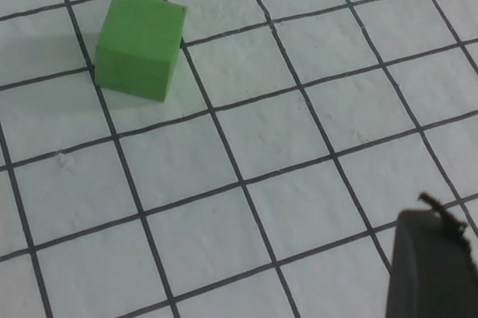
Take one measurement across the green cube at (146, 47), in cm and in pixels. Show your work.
Real size ≈ 3.6 cm
Edges: (100, 36), (178, 55)
Size in the image = √((178 - 100)² + (55 - 36)²) = 80 px
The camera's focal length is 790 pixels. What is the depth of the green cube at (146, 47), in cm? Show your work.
Depth = focal length · real size / size in the image = 790 · 3.6 / 80 = 35.5 cm
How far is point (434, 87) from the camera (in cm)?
41.9
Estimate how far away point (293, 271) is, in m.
0.35
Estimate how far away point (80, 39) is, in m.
0.40
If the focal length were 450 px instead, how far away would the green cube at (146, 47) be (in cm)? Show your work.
Depth = focal length · real size / size in the image = 450 · 3.6 / 80 = 20.2 cm
